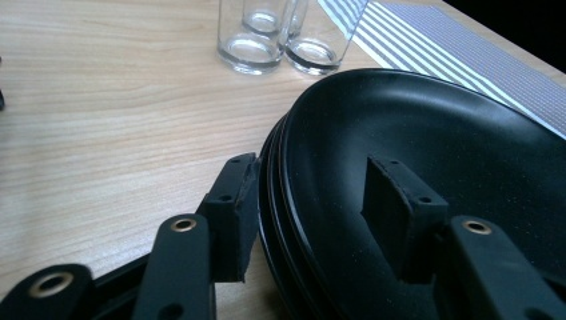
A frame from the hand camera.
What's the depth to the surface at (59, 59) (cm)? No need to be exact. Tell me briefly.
20 cm, roughly.

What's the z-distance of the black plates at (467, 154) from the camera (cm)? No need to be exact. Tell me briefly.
The black plates at (467, 154) sits about 20 cm away.

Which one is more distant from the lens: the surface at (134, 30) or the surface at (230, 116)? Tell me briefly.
The more distant is the surface at (134, 30).

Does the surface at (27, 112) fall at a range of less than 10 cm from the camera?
No.

